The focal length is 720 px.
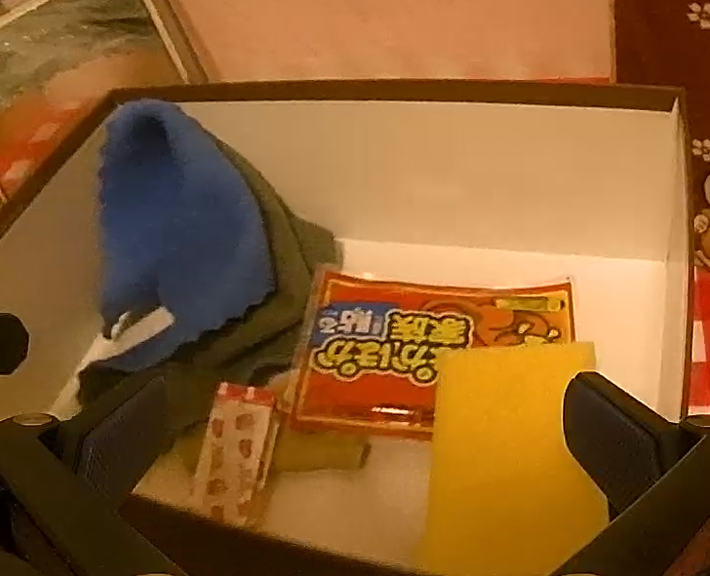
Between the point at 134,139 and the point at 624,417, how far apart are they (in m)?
0.36

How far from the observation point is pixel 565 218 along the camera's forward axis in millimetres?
391

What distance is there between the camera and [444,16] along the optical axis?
0.54 m

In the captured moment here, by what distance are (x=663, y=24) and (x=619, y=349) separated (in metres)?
0.16

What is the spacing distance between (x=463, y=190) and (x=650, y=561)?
13.68 inches

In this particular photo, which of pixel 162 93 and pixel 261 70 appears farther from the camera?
pixel 261 70

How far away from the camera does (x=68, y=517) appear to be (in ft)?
0.23

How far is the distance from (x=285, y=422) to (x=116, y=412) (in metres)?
0.25

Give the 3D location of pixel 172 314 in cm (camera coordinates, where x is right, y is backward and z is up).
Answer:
(-10.4, -40.9, -1.6)

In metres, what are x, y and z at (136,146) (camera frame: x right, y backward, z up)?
(-0.128, -0.408, 0.081)

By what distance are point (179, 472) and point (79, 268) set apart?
14.7 centimetres

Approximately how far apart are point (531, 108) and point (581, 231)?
0.08m

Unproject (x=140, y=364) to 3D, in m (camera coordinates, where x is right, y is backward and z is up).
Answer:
(-0.118, -0.390, -0.043)

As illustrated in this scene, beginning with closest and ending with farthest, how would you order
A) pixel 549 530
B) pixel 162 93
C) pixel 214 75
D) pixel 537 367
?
pixel 549 530 → pixel 537 367 → pixel 162 93 → pixel 214 75

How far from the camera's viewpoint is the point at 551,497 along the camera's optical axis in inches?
10.33

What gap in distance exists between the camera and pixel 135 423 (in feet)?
0.36

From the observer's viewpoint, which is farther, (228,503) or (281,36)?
(281,36)

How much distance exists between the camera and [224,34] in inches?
23.93

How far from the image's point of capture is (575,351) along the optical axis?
0.31m

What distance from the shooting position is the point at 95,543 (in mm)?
67

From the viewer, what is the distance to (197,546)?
0.751ft

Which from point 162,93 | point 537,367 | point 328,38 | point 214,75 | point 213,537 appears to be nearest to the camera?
point 213,537

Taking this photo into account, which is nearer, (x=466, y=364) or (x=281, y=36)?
(x=466, y=364)
